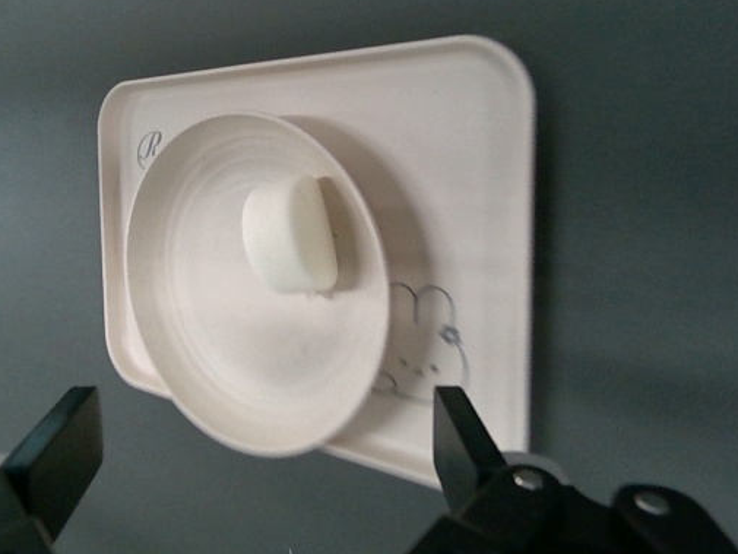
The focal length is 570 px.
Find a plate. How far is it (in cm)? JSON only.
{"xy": [268, 369], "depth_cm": 35.0}
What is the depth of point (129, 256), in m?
0.39
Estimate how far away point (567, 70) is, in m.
0.25
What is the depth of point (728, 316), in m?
0.22
